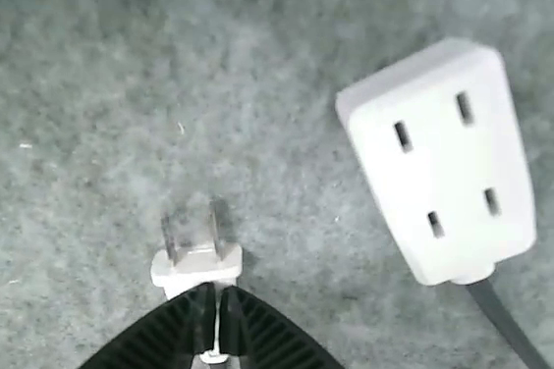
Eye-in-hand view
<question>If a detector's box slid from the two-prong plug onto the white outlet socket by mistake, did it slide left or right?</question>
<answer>right</answer>
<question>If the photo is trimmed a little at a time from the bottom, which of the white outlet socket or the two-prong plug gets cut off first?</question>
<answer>the two-prong plug</answer>
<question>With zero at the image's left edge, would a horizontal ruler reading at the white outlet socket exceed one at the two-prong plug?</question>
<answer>yes</answer>
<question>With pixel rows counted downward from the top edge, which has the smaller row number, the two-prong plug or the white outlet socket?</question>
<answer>the white outlet socket</answer>
